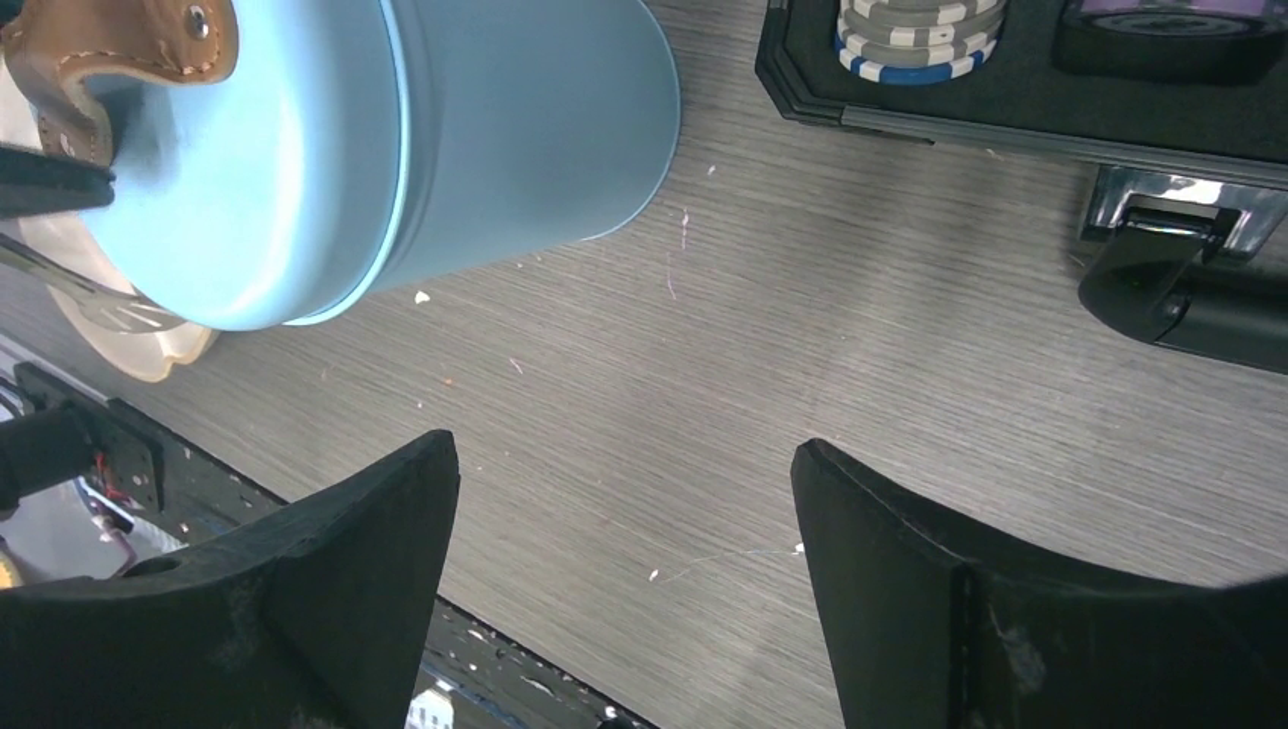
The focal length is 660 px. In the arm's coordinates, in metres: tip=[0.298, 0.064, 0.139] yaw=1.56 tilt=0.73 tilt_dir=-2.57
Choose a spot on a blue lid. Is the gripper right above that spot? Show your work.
Blue lid: at (243, 228)
Going straight down, the gripper lands at: (773, 335)
Offset right in the image ≈ -0.068 m
Offset up in the image ≈ 0.050 m
Image right, in the arm's axes = (cos(yaw), sin(yaw)) = (cos(1.56), sin(1.56)) = (0.011, 1.000)
Image up, in the arm's axes = (-sin(yaw), cos(yaw)) = (-1.000, 0.011)
Move = offset right × image right + offset up × image up = -0.068 × (0.011, 1.000) + 0.050 × (-1.000, 0.011) = (-0.051, -0.067) m
New position = tip + move = (0.298, 0.064) + (-0.051, -0.067) = (0.247, -0.003) m
Distance to move = √((-0.051)² + (-0.067)²) = 0.084 m
Lined up (within 0.02 m)? 0.084 ≥ 0.02, so no
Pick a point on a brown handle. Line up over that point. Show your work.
Brown handle: at (163, 41)
Going straight down, the gripper lands at: (773, 335)
Offset right in the image ≈ -0.068 m
Offset up in the image ≈ 0.083 m
Image right, in the arm's axes = (cos(yaw), sin(yaw)) = (cos(1.56), sin(1.56)) = (0.011, 1.000)
Image up, in the arm's axes = (-sin(yaw), cos(yaw)) = (-1.000, 0.011)
Move = offset right × image right + offset up × image up = -0.068 × (0.011, 1.000) + 0.083 × (-1.000, 0.011) = (-0.084, -0.067) m
New position = tip + move = (0.298, 0.064) + (-0.084, -0.067) = (0.214, -0.003) m
Distance to move = √((-0.084)² + (-0.067)²) = 0.107 m
Already lined up (within 0.02 m)? 0.107 ≥ 0.02, so no
